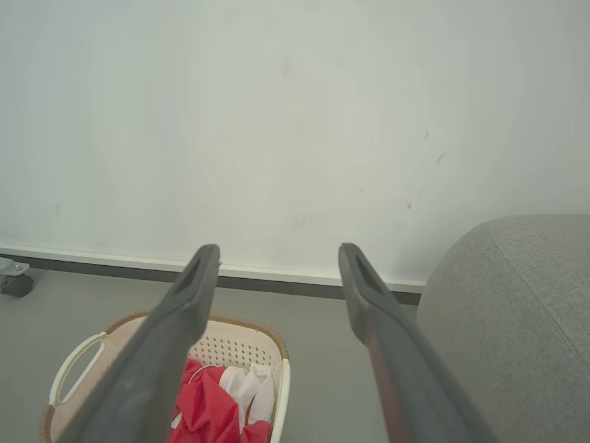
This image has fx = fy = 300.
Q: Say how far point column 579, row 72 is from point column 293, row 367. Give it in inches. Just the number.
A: 26.1
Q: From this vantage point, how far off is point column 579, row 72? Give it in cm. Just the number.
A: 43.6
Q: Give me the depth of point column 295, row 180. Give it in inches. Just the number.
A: 22.3
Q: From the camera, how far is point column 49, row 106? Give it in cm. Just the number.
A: 54.3
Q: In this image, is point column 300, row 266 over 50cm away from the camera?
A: yes
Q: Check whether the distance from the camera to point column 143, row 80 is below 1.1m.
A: yes
